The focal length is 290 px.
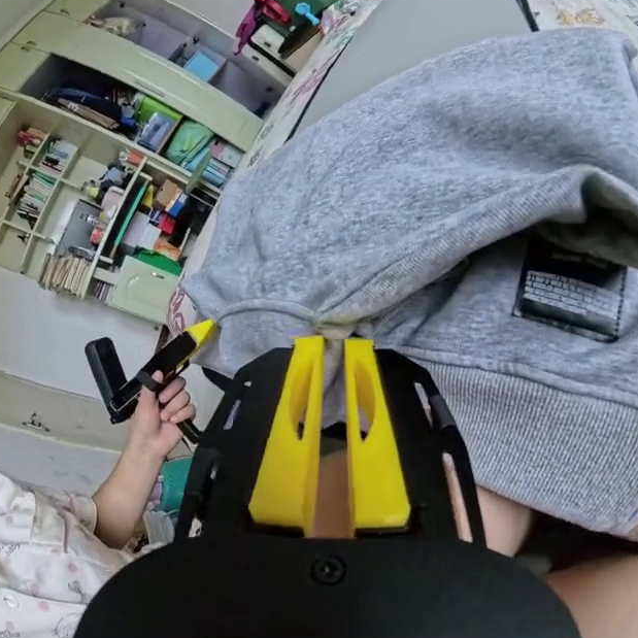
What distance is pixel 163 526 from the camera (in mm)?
1037

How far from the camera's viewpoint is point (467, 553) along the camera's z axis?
4.0 cm

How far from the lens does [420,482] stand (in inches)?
2.40

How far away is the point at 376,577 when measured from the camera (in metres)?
0.038

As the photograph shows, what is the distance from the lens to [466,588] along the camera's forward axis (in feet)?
0.111

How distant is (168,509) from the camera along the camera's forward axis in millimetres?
1325

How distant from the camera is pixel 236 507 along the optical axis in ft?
0.188

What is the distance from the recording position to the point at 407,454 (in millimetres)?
69

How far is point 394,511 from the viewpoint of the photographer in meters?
0.055
